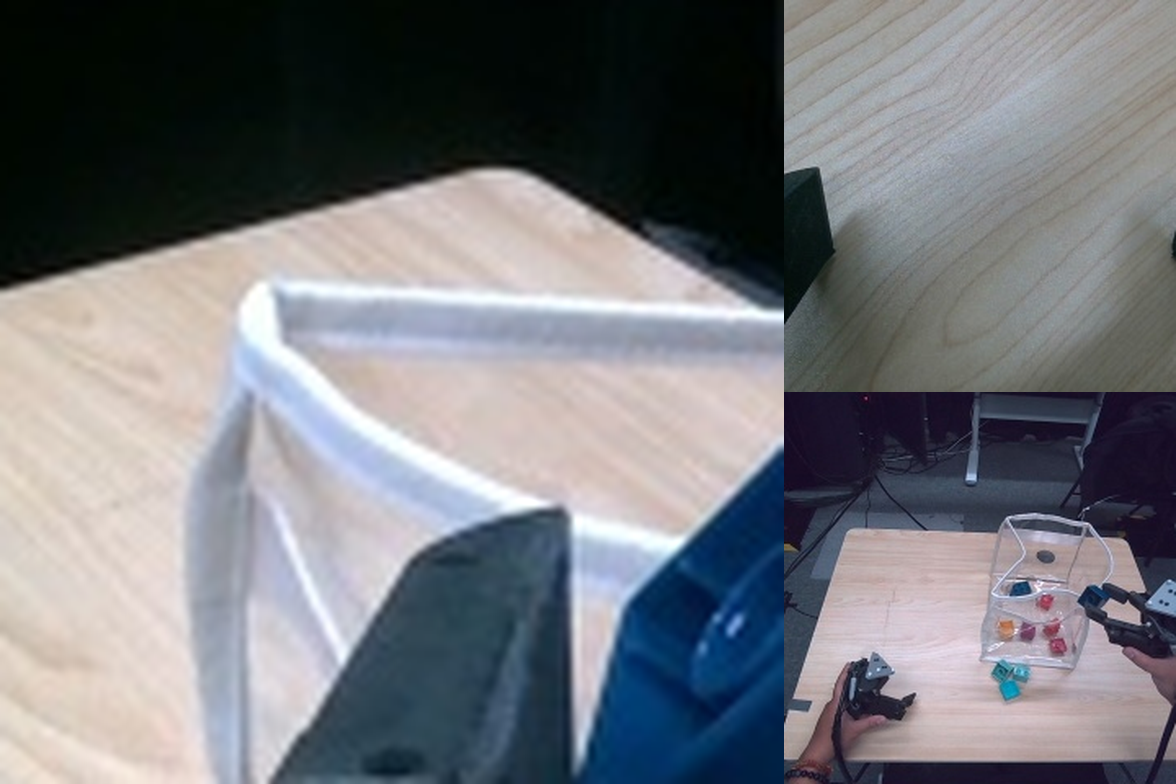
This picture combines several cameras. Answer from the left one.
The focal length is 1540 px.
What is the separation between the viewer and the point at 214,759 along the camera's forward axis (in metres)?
0.310

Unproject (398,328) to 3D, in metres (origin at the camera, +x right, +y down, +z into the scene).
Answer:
(0.002, -0.010, 0.257)

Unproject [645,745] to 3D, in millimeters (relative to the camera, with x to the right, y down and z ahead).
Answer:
(16, 22, 95)

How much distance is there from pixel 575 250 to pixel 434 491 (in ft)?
1.704

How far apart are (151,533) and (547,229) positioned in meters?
0.281

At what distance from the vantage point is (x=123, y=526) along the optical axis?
0.544 metres

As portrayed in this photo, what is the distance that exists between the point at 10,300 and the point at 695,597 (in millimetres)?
583

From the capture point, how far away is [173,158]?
5.407 feet

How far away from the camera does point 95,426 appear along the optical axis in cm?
59.2

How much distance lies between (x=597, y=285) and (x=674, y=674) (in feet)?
1.968

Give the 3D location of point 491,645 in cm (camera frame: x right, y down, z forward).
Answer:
(0.5, 1.4, 8.4)

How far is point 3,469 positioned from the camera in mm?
569

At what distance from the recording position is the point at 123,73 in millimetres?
1572

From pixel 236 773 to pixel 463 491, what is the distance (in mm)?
120

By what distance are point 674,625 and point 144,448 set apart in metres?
0.482

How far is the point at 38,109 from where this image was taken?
1.540 meters

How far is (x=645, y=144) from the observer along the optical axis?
5.871ft

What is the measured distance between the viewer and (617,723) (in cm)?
9.9

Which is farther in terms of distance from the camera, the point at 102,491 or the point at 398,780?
the point at 102,491
